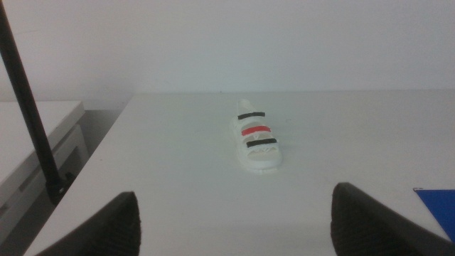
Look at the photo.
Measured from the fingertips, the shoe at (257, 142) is 0.312 m away.
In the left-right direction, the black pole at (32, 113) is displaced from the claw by 0.267 m left.
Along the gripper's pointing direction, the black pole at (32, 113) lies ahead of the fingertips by 0.316 m.
